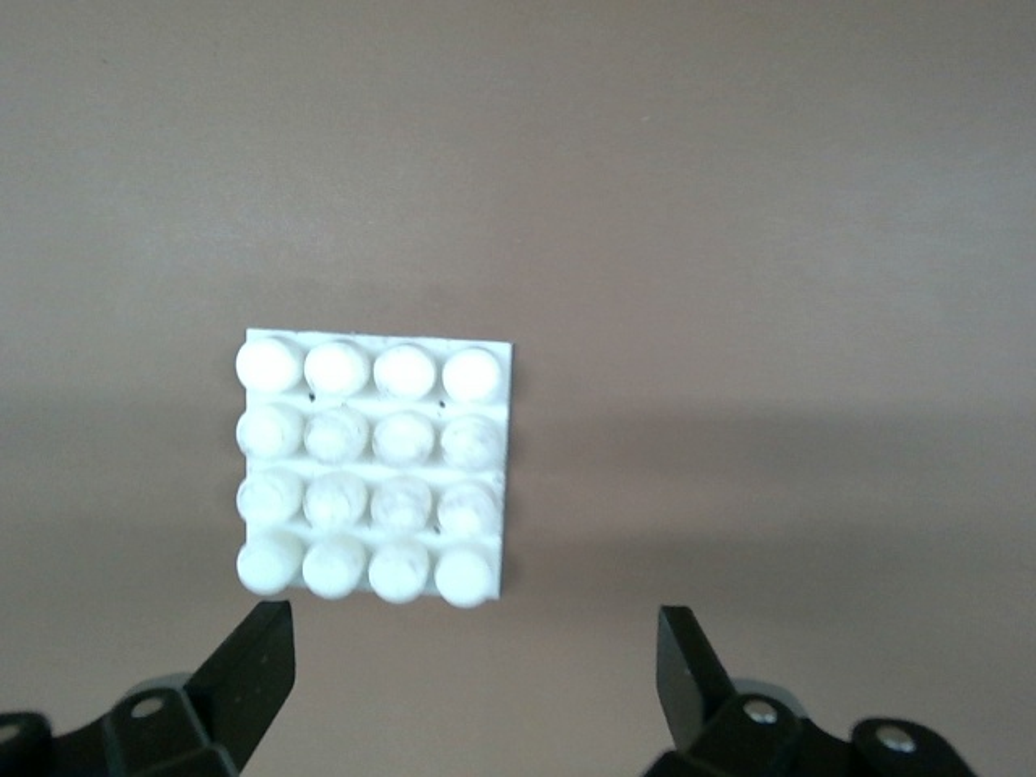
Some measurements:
| the block breadth | 12.6 cm |
| distance camera to the block | 30.0 cm |
